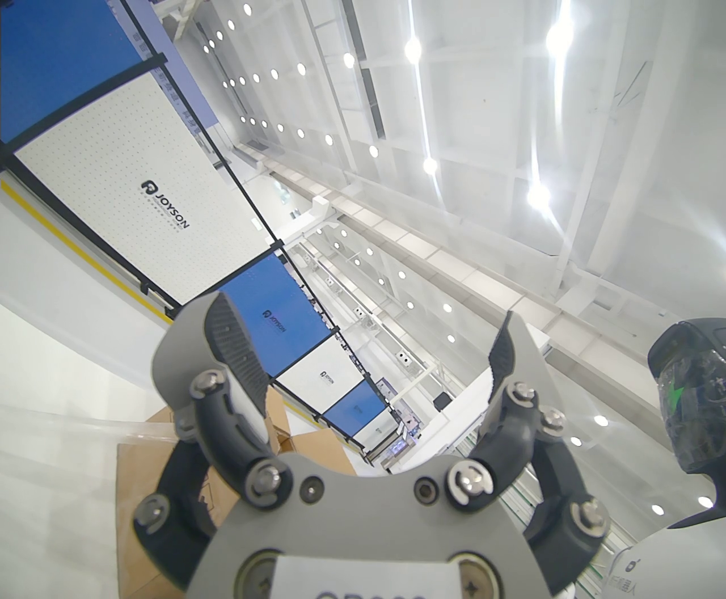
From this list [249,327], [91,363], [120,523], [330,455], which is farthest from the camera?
[249,327]

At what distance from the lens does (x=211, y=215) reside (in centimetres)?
212.9

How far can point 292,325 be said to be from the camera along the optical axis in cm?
317.5

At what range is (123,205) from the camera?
5.826 feet

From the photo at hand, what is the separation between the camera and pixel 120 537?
0.31m

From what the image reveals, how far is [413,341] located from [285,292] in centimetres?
619.4

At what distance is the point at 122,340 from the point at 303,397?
2738 mm

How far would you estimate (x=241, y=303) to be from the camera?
2.67 meters

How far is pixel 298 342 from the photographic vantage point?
3365 millimetres

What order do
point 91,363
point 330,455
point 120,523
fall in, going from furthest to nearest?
point 330,455 → point 91,363 → point 120,523

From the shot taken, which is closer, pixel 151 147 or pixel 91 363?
pixel 91 363

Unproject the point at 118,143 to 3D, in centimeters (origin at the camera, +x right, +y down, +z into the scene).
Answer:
(-160.4, -98.9, 160.5)

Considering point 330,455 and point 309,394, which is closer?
point 330,455

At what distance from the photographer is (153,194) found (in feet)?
6.07

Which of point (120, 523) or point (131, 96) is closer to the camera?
point (120, 523)

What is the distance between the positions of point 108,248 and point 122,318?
581 millimetres

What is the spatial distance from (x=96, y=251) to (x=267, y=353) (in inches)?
72.28

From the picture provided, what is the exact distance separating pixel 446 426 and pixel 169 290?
5.97 meters

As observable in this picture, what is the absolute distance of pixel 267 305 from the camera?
2851mm

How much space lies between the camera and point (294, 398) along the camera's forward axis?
12.703 ft

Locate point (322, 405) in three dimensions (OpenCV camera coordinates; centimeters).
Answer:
(-77.2, 172.2, 435.0)

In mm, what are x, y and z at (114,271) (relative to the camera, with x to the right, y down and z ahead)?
(-1899, -203, 1911)

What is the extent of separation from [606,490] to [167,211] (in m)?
9.19
